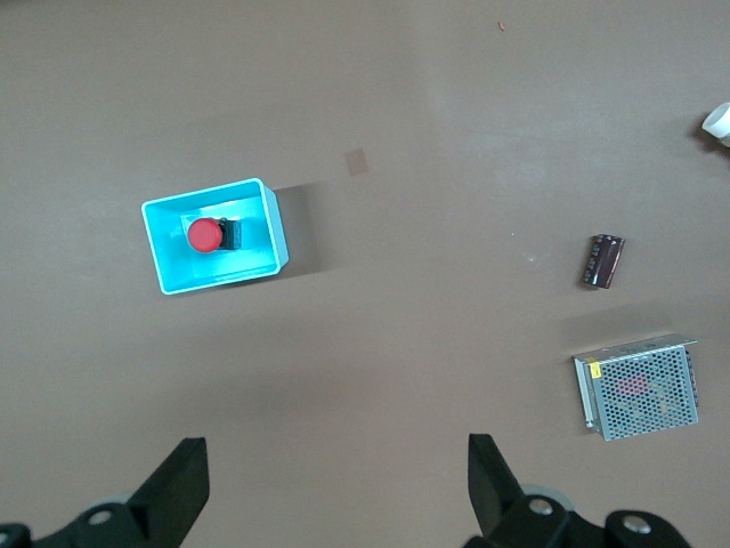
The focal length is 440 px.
Measured from the camera, the spot at (334, 33) is 53.0 centimeters away.
Seen from the camera, the spot at (221, 146) lies at a depth of 55.4 centimeters.
Of the spot at (10, 235) and the spot at (160, 468), the one sitting further away is the spot at (10, 235).
The 3D distance between the spot at (292, 384) and the spot at (160, 468) comes to 46.6 centimeters.
The distance between the lens and the spot at (292, 384) is 58.3 centimeters.
In camera coordinates, the spot at (382, 183) has a depth of 54.6 centimeters.
The distance from the camera to the spot at (412, 227) comes out to 54.9 centimeters.
